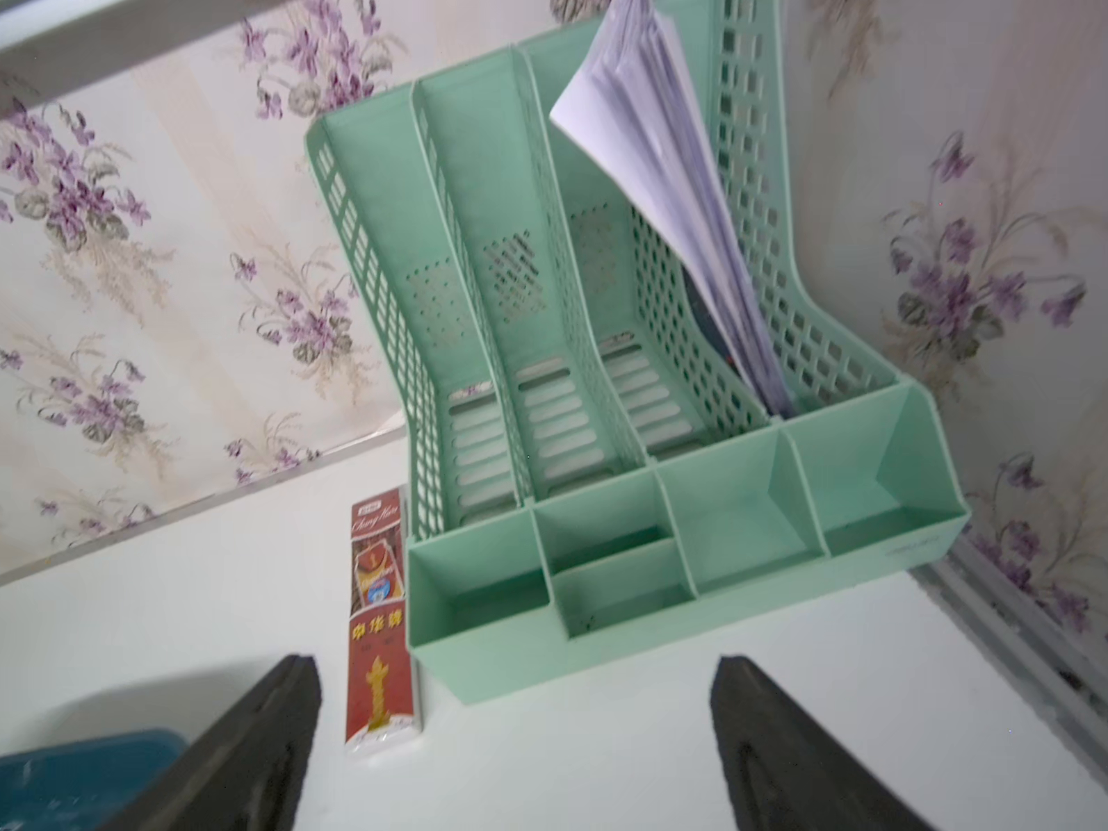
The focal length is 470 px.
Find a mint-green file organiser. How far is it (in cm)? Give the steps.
Pixel: (628, 432)
Edge pixels: (525, 42), (706, 630)
Size in pixels = sqrt((706 - 525)^2 + (630 - 42)^2) = 615 px
Physical size ≈ 41.4 cm
Depth = focal length * physical size / size in pixels = 470 * 41.4 / 615 = 31.6 cm
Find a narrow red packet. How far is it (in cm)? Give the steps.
Pixel: (384, 650)
Edge pixels: (378, 740), (386, 491)
Size in pixels = sqrt((386 - 378)^2 + (740 - 491)^2) = 249 px
Physical size ≈ 19.2 cm
Depth = focal length * physical size / size in pixels = 470 * 19.2 / 249 = 36.2 cm
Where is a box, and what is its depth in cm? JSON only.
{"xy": [37, 779], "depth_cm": 32.5}
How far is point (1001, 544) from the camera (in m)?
0.325
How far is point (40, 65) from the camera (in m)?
0.334
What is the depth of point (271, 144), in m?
0.387
